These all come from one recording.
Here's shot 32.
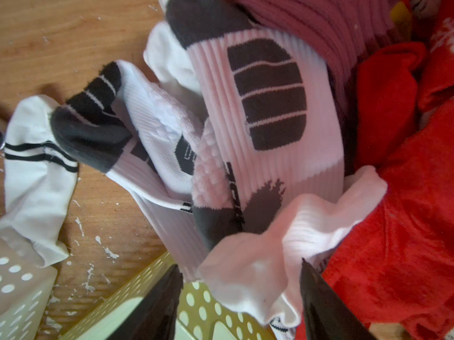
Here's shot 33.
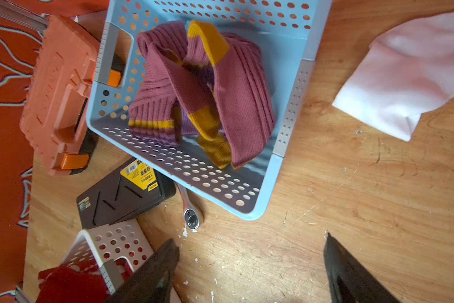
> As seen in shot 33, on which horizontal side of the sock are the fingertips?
left
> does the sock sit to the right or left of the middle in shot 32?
left
